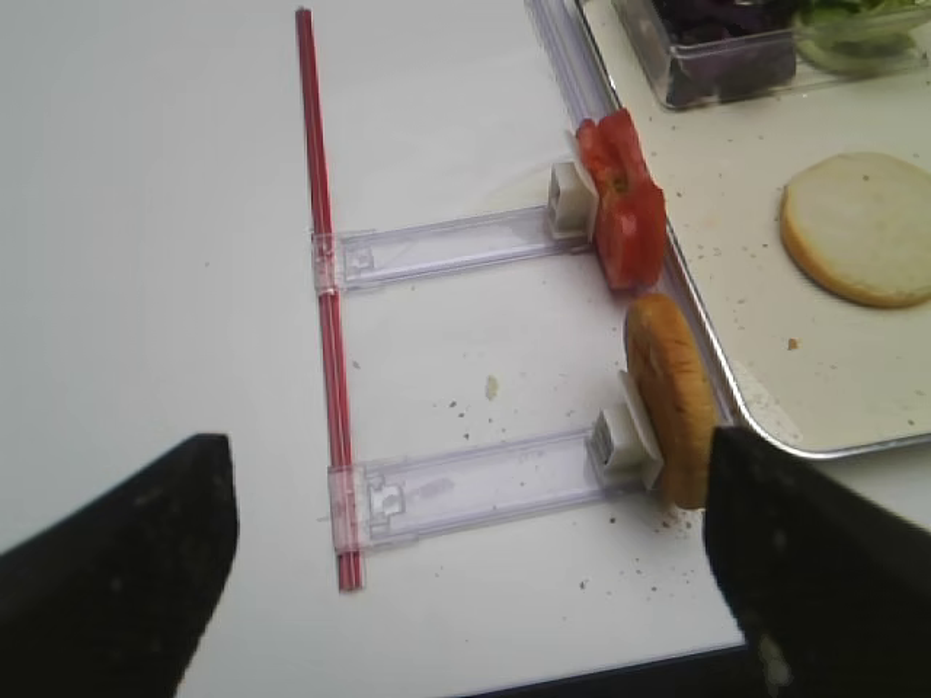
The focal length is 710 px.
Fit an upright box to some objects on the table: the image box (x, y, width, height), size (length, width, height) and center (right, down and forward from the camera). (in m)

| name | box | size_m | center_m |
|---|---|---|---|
| red tomato slice | [576, 109, 90, 180] | [0.084, 0.025, 0.067] | [0.077, -0.068, 0.363] |

